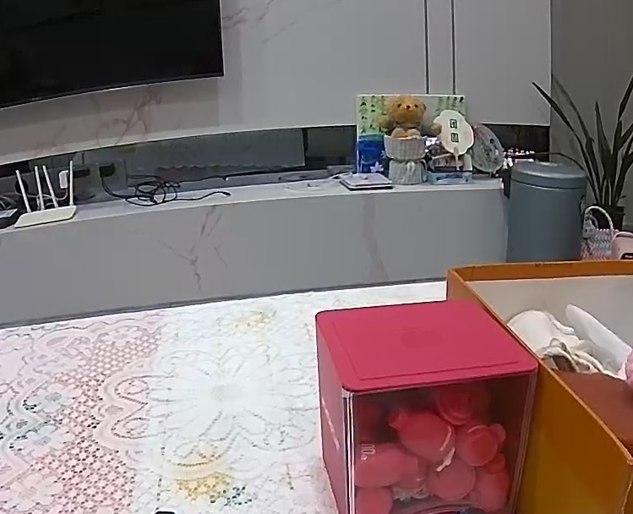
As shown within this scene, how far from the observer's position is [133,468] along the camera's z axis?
1.448 feet

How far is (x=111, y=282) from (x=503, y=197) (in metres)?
1.251

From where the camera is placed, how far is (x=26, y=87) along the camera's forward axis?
70.83 inches

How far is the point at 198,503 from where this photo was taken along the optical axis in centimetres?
40.0

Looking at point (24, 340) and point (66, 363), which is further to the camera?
point (24, 340)

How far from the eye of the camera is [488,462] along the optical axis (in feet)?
1.173

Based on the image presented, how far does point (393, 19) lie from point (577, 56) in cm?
70.6

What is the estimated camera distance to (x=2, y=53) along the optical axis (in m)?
1.752

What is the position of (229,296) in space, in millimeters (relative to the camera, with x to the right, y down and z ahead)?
(-268, 118, 1927)

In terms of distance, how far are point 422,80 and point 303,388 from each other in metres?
1.730

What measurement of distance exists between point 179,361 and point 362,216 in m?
1.349

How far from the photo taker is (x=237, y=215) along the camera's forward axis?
1860 millimetres

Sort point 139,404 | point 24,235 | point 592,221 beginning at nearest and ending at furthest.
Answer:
1. point 139,404
2. point 24,235
3. point 592,221

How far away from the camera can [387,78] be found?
2.065 meters

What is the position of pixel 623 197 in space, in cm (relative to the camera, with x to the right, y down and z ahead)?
(122.2, -28.1, 232.1)

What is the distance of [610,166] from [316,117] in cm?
103.5

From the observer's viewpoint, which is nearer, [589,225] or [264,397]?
[264,397]

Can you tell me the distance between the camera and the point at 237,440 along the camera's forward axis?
1.563 feet

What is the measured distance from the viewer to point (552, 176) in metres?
1.744

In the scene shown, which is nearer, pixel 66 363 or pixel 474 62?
pixel 66 363

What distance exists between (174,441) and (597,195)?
2022 mm

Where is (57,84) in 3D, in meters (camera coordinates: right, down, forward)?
(-0.799, -0.567, 1.816)

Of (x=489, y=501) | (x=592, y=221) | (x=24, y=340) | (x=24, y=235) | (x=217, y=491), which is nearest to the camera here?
(x=489, y=501)
